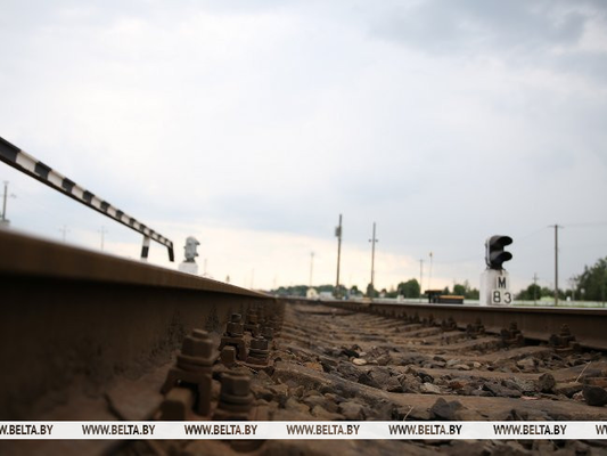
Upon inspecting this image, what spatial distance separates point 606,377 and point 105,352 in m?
3.93

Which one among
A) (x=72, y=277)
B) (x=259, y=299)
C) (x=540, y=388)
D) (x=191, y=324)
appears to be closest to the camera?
(x=72, y=277)

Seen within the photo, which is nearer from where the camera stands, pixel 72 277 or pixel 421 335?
pixel 72 277

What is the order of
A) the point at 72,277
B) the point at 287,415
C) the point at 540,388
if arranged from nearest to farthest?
the point at 72,277
the point at 287,415
the point at 540,388

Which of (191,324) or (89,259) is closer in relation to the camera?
(89,259)

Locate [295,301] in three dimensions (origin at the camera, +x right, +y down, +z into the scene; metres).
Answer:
(-0.55, 4.85, 34.45)

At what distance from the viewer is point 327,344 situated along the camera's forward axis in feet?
21.2

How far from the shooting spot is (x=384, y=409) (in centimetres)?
258

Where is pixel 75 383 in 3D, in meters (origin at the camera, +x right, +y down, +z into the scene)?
(-0.61, 0.42, 1.38)

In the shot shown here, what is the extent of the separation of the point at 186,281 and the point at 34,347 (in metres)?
1.35

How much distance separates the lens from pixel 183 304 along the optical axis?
107 inches

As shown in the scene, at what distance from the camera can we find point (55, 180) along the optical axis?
5.60m

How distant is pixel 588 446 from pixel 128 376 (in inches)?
76.8

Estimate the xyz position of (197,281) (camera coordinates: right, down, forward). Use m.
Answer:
(-0.59, 0.29, 2.88)

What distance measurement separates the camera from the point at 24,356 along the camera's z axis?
3.84 feet

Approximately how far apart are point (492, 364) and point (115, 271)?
15.0 ft

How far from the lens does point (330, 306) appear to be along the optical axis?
2781 cm

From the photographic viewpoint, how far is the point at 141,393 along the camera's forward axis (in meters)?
1.61

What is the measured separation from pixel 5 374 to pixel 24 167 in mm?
4255

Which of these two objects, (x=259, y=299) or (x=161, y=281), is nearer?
(x=161, y=281)

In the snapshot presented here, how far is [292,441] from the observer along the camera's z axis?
165 cm

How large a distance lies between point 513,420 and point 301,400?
1.11 m

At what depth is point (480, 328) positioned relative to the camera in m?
8.03
